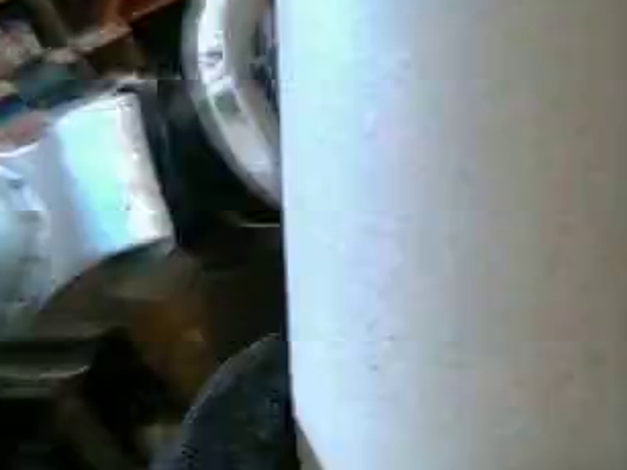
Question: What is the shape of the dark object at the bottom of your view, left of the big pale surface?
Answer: Its visible edge is rounded, like part of a circle.

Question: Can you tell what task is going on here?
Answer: No, it's unclear from this view

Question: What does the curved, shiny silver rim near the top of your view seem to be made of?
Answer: Shiny metal or metallic-looking plastic

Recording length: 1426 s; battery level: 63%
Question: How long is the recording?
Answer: 1426 s

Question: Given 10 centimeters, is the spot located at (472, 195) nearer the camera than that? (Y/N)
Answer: Y

